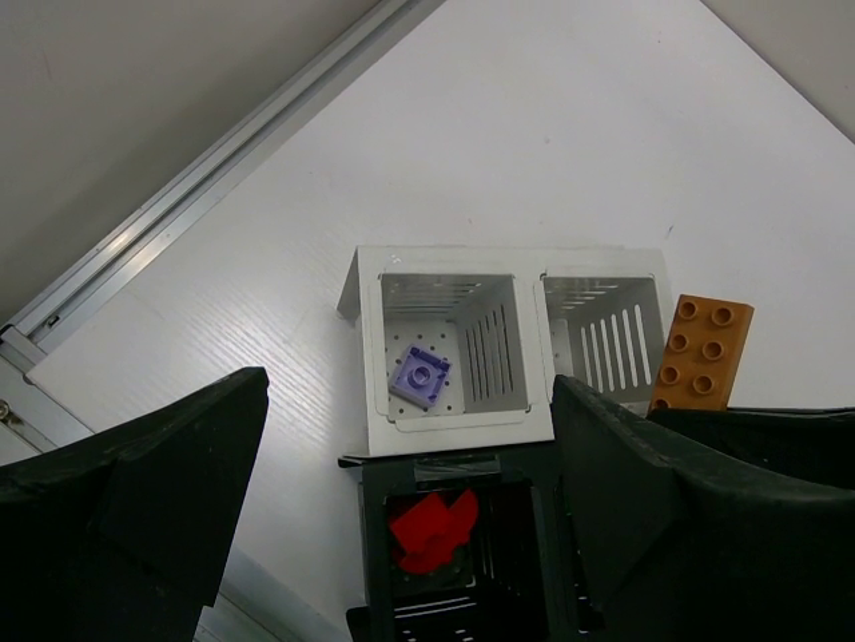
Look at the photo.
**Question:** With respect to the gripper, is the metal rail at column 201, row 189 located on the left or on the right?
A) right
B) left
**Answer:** B)

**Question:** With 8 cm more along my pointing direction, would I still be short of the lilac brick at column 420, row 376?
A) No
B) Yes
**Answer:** B)

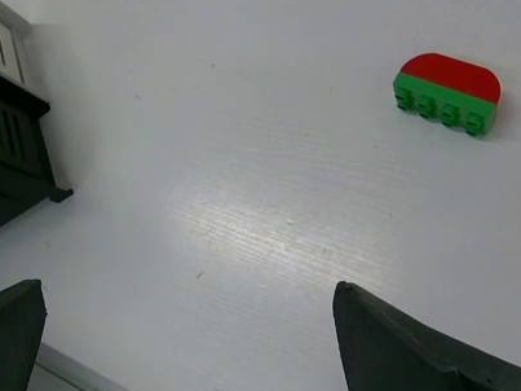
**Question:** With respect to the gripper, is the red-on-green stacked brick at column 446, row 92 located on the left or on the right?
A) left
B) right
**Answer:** B)

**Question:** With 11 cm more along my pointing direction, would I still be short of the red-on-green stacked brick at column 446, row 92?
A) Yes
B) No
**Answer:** A)

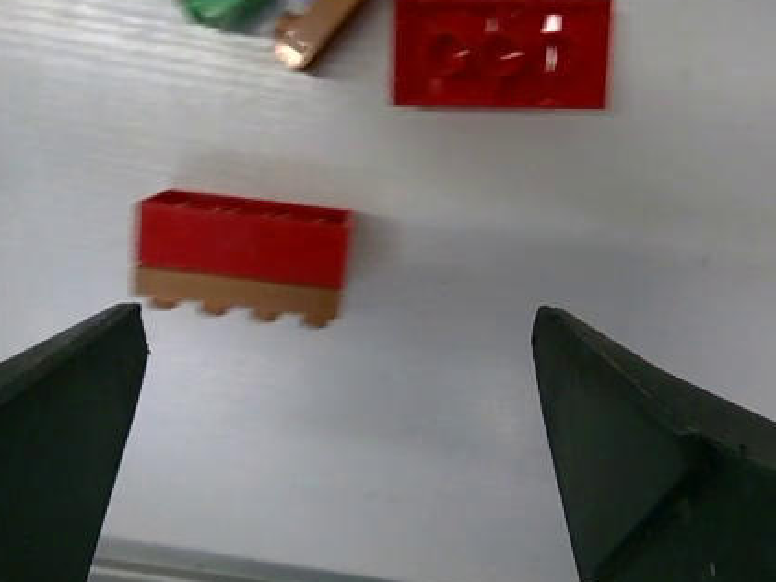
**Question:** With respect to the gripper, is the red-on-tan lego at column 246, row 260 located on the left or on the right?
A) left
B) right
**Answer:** A)

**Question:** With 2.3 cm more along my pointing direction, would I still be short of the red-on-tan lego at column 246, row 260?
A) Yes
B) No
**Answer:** A)

